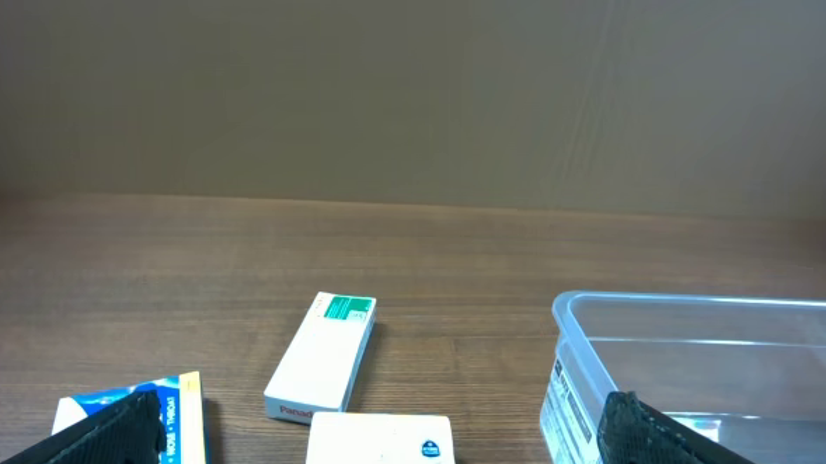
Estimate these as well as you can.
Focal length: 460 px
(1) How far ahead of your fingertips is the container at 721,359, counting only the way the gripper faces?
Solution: 6.5 in in the pointing direction.
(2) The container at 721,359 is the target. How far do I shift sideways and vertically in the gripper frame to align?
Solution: The gripper should go 8.8 in to the right and 4.8 in down.
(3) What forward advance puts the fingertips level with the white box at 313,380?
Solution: Something like 6.4 in.
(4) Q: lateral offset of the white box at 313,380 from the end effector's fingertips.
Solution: Best guess: 1.8 in to the left.
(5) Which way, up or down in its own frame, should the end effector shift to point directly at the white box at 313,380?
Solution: Move down.
